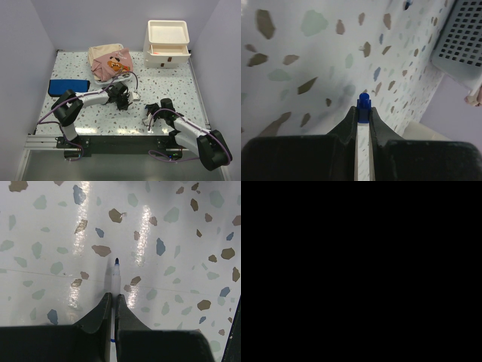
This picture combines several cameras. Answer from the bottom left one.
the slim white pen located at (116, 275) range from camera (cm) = 14.1
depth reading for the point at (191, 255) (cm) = 17.5
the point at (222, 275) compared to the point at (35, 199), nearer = point at (35, 199)
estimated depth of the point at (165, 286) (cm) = 17.8
